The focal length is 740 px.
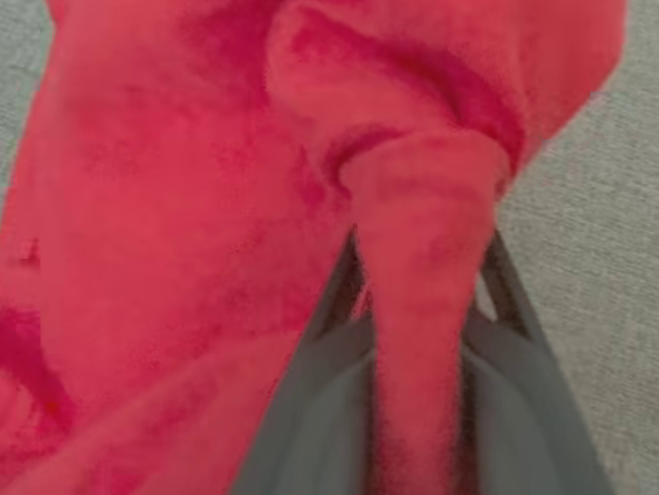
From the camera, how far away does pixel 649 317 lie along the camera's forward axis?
212mm

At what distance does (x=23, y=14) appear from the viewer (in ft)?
0.807

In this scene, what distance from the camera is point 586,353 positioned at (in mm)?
210

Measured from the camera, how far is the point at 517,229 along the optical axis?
219 millimetres

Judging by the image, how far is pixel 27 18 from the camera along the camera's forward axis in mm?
245
